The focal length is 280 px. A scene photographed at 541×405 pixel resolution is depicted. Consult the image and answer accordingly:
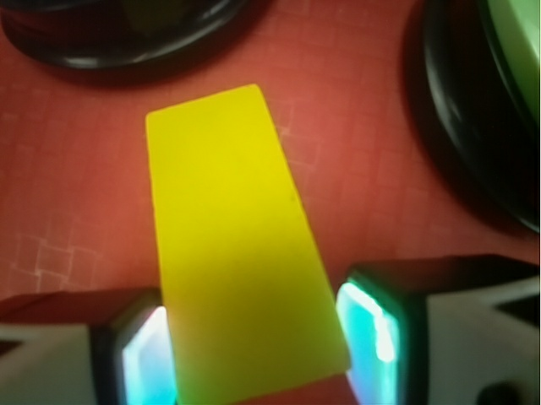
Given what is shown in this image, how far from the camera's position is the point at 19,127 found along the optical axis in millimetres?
73

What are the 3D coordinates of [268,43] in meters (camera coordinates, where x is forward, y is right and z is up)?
(0.073, 0.003, 0.044)

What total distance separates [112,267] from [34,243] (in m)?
0.023

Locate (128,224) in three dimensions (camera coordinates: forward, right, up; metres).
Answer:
(0.071, -0.033, -0.005)

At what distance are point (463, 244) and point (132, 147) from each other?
0.091 meters

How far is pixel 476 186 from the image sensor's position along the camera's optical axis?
0.062 m

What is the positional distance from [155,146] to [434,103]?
0.065 metres

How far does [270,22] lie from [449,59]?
4.6cm

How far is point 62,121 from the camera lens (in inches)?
2.88

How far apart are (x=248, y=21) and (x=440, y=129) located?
57 mm

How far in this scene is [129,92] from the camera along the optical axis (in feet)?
0.241

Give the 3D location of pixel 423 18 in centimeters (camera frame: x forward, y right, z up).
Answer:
(6.3, 4.1, 4.6)

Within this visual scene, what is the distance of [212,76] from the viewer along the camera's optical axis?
7.3 centimetres

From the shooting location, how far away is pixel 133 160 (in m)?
0.072

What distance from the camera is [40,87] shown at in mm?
74

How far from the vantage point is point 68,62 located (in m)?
0.064

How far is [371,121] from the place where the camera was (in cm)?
7.2

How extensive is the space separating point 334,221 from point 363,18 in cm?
5.7
